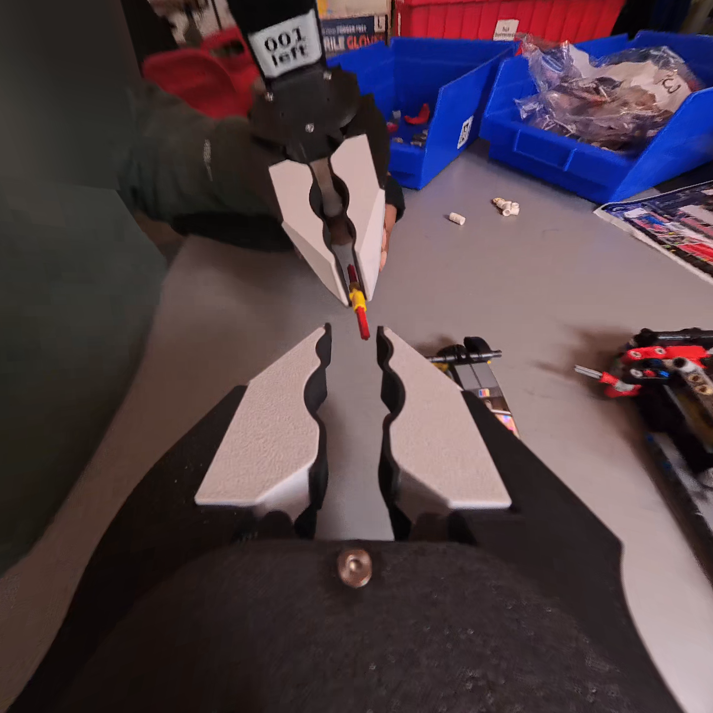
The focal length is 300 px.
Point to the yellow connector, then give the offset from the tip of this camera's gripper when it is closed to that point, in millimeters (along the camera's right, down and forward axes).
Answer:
(355,298), offset (0, -19, 16)

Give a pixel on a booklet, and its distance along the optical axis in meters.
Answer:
(663, 227), 0.314 meters

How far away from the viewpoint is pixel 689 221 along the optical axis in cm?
31.9

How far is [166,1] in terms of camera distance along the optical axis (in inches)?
108.72

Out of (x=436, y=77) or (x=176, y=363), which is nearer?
(x=176, y=363)

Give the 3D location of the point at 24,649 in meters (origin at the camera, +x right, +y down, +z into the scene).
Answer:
(-0.148, 0.131, 0.133)

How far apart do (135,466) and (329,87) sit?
0.874 ft

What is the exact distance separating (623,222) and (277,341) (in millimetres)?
376

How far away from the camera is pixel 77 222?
221 millimetres

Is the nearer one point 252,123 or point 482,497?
point 482,497

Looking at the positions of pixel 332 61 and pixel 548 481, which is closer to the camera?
pixel 548 481

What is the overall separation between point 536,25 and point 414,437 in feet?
2.83

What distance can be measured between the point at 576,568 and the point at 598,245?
0.35 meters

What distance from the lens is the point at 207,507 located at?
0.06m

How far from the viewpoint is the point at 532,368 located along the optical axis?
0.21 metres

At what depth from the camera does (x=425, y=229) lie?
33.0cm

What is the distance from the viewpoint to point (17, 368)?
16.5cm

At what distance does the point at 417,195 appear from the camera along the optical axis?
378mm

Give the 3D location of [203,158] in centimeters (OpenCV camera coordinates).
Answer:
(-14.7, -19.0, 28.7)

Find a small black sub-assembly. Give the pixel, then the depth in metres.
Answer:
(478, 370), 0.185 metres
